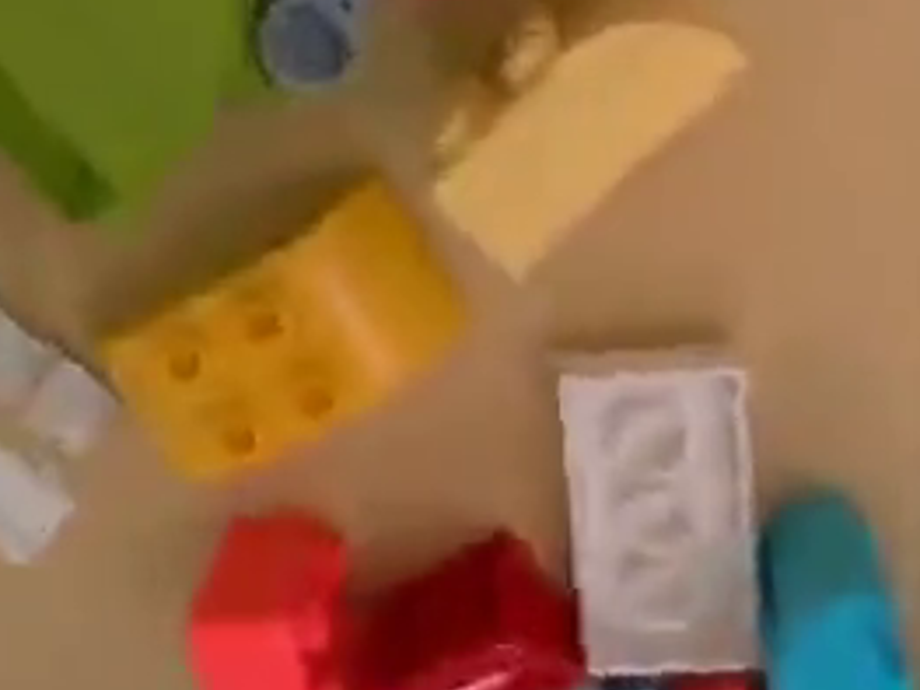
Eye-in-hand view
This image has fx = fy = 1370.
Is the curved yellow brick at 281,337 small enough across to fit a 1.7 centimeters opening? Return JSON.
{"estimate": false}
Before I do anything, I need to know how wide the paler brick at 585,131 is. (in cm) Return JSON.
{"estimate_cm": 2.0}
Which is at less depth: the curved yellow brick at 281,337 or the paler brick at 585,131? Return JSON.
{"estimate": "paler brick"}
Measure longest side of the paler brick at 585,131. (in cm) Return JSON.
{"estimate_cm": 4.7}
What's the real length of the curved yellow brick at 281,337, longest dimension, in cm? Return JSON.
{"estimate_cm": 6.0}
